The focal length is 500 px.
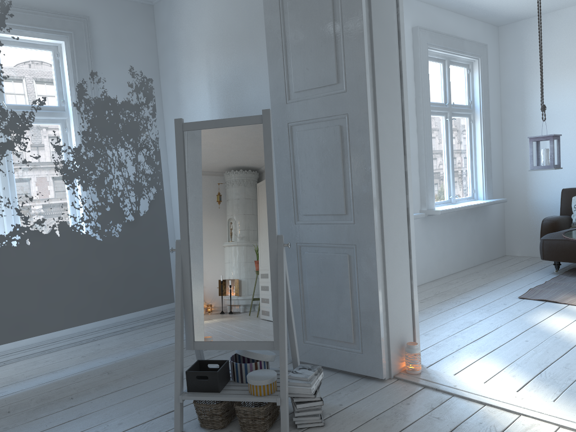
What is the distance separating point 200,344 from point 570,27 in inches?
213

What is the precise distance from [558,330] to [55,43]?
166 inches

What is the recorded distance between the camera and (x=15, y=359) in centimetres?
357

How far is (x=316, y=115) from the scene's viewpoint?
283 centimetres

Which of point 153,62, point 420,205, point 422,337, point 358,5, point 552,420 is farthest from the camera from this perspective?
point 420,205

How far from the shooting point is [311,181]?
9.52ft

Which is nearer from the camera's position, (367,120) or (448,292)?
(367,120)

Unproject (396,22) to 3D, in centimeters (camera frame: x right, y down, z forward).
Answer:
(61, -114, 280)

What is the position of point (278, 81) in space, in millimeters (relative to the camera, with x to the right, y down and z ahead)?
(-59, -856, 2968)

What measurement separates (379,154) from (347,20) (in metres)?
0.73

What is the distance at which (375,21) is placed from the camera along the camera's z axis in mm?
2649

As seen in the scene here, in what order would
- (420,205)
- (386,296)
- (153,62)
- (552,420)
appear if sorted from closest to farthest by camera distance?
(552,420) → (386,296) → (153,62) → (420,205)

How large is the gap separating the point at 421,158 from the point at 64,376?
11.9 feet

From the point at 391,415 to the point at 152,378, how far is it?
1.49 metres

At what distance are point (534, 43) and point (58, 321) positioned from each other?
5725 mm

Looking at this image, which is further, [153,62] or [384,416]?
[153,62]

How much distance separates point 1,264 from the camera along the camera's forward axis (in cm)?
307

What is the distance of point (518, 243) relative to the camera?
6.18 m

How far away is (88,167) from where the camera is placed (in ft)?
11.2

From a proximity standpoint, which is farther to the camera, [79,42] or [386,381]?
[79,42]

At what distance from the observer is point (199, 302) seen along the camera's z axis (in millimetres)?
2447

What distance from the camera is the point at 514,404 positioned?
2.37m

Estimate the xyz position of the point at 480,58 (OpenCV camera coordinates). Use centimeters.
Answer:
(218, -189, 565)
